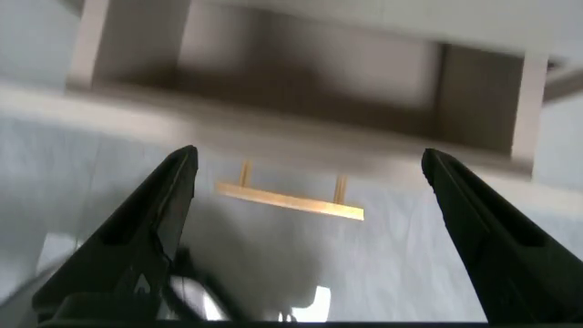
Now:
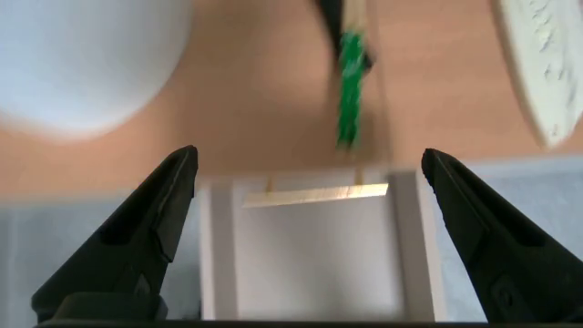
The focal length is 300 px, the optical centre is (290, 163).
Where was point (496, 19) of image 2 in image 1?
out of view
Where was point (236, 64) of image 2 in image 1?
out of view
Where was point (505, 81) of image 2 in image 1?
out of view
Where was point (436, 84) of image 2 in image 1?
out of view
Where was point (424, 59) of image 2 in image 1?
out of view
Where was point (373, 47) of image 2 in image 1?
out of view
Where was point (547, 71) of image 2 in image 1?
out of view
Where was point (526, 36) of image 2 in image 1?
out of view
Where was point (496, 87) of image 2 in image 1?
out of view
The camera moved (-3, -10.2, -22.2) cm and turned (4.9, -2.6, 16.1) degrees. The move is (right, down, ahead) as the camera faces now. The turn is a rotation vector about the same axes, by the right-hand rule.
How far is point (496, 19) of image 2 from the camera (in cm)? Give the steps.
In image 1: out of view, so can't triangulate
Estimated depth ~ 19.2 cm
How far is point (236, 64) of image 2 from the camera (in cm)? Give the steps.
In image 1: out of view, so can't triangulate
Estimated depth ~ 20.4 cm
